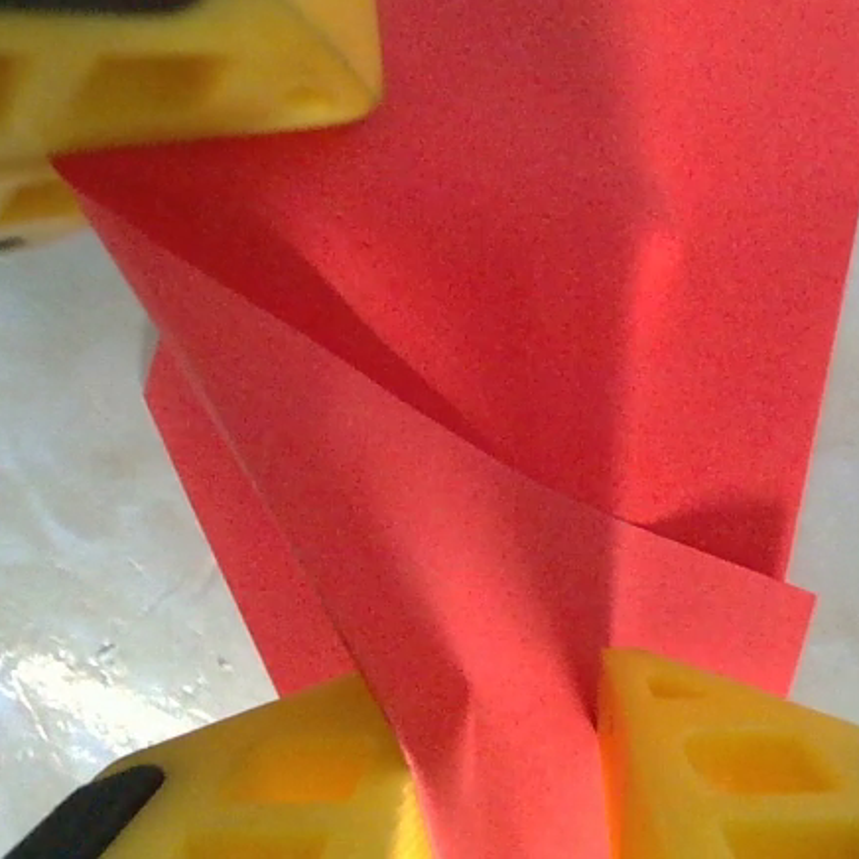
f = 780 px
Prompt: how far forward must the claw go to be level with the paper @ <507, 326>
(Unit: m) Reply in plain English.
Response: Depth-wise, along the approach, the paper @ <507, 326> lies in front of the fingers by 0.036 meters.

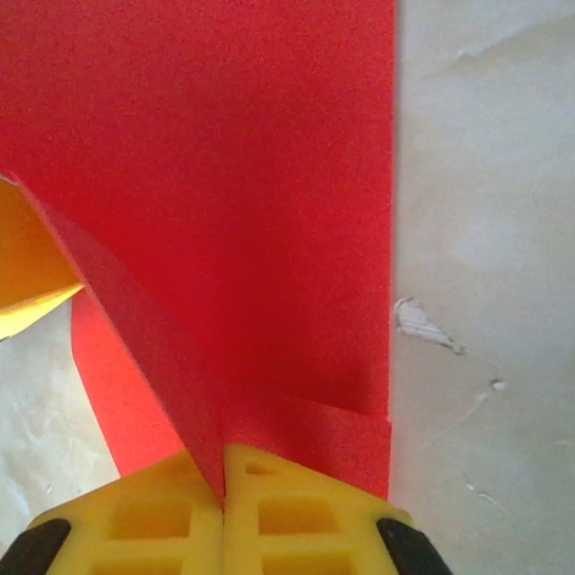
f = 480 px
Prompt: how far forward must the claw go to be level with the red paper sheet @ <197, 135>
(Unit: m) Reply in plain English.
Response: Depth-wise, along the approach, the red paper sheet @ <197, 135> lies in front of the fingers by 0.045 meters.

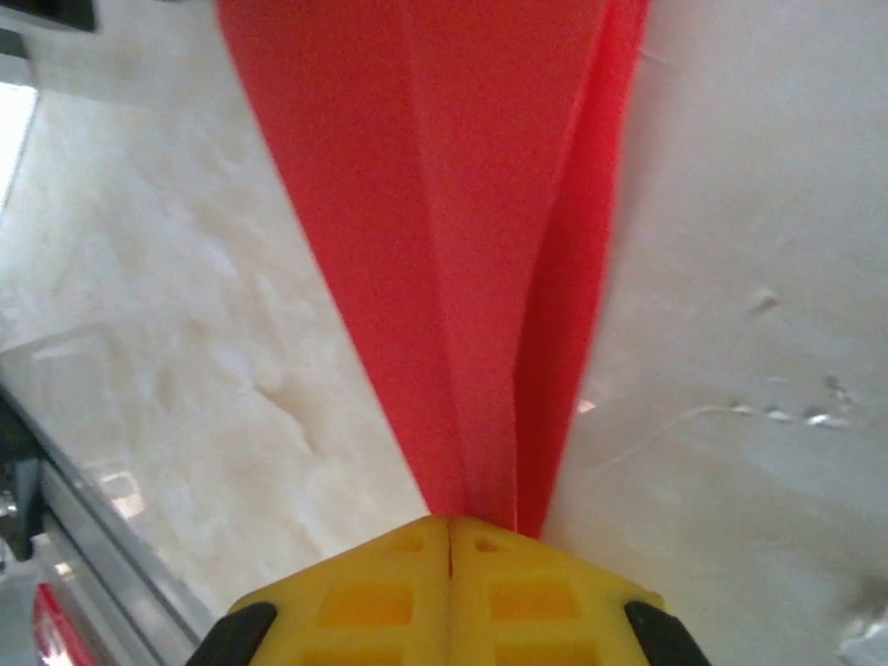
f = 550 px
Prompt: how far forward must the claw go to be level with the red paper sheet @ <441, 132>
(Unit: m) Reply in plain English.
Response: Depth-wise, along the approach, the red paper sheet @ <441, 132> lies in front of the fingers by 0.022 meters.

